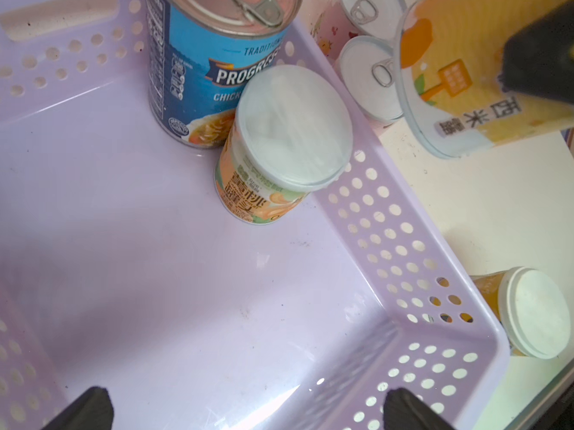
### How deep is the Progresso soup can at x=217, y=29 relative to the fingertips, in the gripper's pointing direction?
~4.2 inches.

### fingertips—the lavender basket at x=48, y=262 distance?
~6.7 inches.

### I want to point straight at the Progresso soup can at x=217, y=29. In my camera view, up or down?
Up.

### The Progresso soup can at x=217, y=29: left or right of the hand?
Left.

